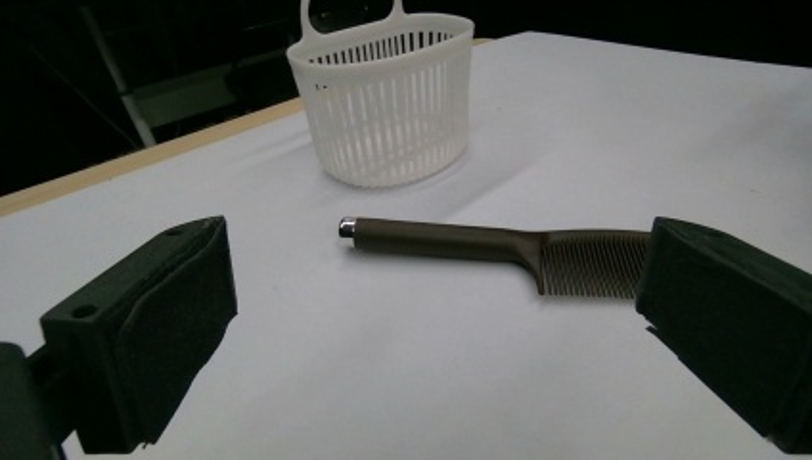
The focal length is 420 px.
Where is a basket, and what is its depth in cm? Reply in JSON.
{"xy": [382, 71], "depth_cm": 24.9}
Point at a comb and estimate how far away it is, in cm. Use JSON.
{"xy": [583, 263], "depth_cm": 22.3}
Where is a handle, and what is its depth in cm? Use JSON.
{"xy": [311, 33], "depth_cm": 29.6}
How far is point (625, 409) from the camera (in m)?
0.165
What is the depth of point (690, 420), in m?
0.160
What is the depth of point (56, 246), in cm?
27.9
